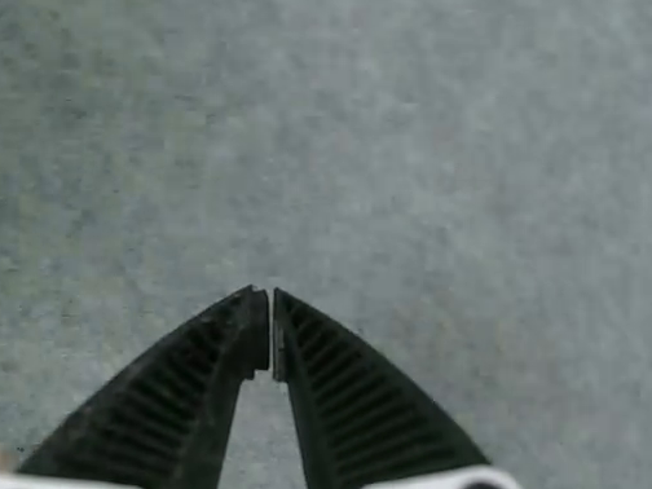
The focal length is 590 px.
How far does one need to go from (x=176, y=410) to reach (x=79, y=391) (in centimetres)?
19.2

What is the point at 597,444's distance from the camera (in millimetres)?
365

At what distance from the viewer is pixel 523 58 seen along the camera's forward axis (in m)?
0.31

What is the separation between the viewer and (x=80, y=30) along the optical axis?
240mm

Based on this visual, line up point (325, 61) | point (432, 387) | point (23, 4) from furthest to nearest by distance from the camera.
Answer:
point (432, 387), point (325, 61), point (23, 4)

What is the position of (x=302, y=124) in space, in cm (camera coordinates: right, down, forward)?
(-1.1, -5.7, 27.7)

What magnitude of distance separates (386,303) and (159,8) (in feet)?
0.58

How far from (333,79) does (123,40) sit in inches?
3.79

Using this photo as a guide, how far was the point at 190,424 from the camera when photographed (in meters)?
0.09

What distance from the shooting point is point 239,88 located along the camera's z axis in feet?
0.87

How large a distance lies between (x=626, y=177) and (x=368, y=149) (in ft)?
0.53

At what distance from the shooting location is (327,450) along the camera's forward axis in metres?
0.09

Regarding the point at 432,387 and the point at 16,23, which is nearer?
the point at 16,23

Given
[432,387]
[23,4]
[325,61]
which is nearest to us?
[23,4]

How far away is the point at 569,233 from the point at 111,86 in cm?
25.2

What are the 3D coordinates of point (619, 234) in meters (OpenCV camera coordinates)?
(0.169, -0.006, 0.348)

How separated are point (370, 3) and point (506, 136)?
10.0 centimetres

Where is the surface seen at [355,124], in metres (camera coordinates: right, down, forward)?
(0.014, -0.058, 0.286)

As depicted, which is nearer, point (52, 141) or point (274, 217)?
point (52, 141)

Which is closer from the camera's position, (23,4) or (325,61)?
(23,4)

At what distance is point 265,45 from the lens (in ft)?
0.88

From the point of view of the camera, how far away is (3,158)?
0.24 m

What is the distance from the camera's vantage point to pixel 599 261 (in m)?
0.34
